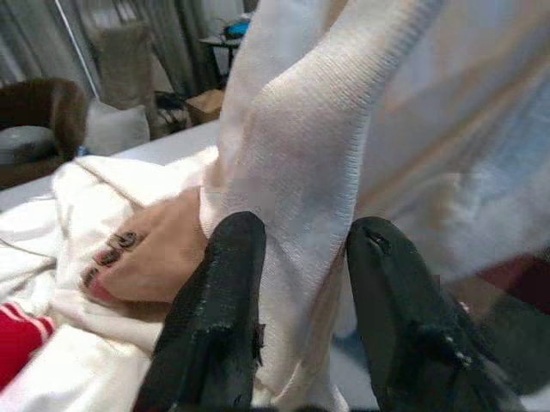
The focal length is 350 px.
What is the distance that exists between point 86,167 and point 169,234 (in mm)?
218

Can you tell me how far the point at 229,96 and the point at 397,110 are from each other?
0.076 meters

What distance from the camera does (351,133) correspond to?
8.2 centimetres

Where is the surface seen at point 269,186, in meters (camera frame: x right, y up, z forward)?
(-0.002, 0.006, 0.101)

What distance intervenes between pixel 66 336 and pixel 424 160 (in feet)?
0.587

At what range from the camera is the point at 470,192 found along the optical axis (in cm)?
9.8

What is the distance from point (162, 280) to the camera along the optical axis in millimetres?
177

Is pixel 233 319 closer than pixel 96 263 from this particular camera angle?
Yes

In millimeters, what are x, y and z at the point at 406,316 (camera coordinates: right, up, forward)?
(23, -19, 62)

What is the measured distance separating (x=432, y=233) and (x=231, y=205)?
66 mm

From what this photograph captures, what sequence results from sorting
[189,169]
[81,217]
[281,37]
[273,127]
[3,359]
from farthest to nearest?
1. [189,169]
2. [81,217]
3. [3,359]
4. [281,37]
5. [273,127]

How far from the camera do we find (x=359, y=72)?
0.076 m

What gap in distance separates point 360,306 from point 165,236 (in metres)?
0.131

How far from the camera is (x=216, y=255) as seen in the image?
7.5 cm

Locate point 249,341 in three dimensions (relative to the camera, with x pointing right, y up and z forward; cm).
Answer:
(-0.5, -2.5, 6.5)

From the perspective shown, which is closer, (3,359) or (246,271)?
(246,271)

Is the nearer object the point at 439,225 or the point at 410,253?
the point at 410,253

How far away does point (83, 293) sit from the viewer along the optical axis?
0.202 meters

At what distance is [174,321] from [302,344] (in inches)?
2.47

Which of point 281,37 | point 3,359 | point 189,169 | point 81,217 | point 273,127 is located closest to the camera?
point 273,127

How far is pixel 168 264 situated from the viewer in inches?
6.96

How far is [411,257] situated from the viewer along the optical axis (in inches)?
3.03

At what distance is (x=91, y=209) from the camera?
0.281 metres
